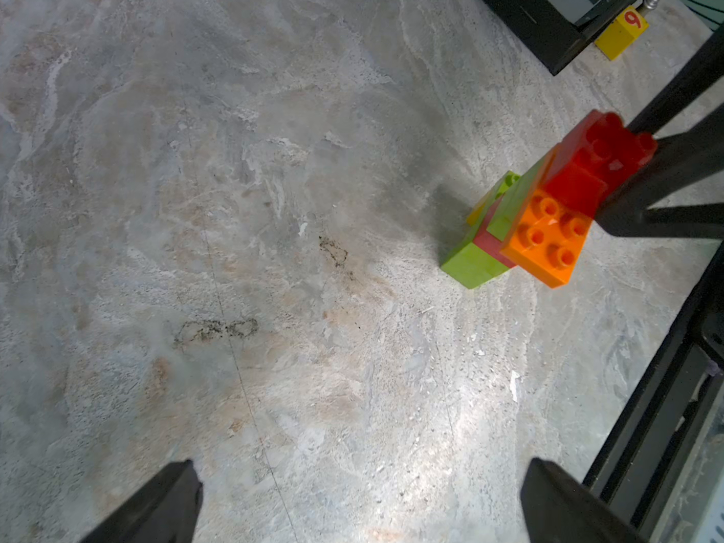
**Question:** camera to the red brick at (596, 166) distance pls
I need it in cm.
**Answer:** The distance between the lens and the red brick at (596, 166) is 15.6 cm.

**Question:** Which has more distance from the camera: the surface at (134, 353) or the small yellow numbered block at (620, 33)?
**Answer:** Between the small yellow numbered block at (620, 33) and the surface at (134, 353), the one lying at greater depth is the small yellow numbered block at (620, 33).

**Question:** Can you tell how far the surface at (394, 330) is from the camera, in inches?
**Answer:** In this image, the depth of the surface at (394, 330) is roughly 10.5 in.

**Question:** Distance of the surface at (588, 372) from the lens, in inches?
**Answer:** The estimated depth of the surface at (588, 372) from the camera is 11.4 in.

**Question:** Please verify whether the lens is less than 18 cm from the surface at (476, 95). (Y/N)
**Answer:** N

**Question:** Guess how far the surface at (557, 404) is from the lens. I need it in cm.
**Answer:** From the viewpoint of this photo, the surface at (557, 404) is 27.8 cm away.

